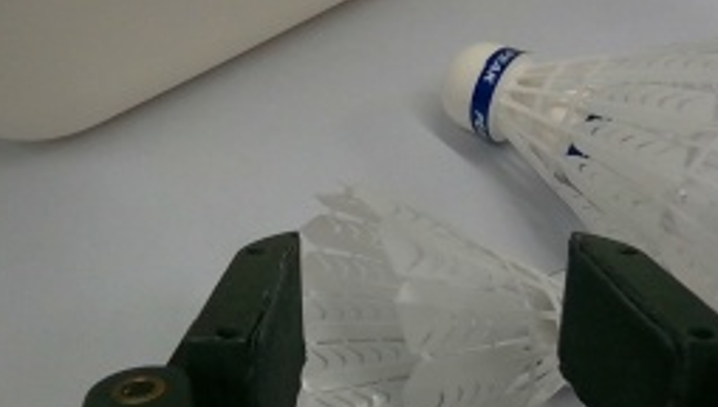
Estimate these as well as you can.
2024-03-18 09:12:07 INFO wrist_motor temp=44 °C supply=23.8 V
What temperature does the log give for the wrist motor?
The log gives the wrist motor temperature as 44 °C.
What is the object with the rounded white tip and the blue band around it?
It's a badminton shuttlecock.
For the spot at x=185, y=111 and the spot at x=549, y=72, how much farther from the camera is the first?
1.2 inches
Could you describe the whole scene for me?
Two white shuttlecocks lie on a pale surface, one with a blue band around its rounded base. The dark jaws of a gripper are on either side of the nearer one. Part of a smooth, off-white object with a rounded corner shows at the upper left.
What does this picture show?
It shows a close view of a dark gripper's jaws around a white shuttlecock, with another shuttlecock nearby on a pale surface.
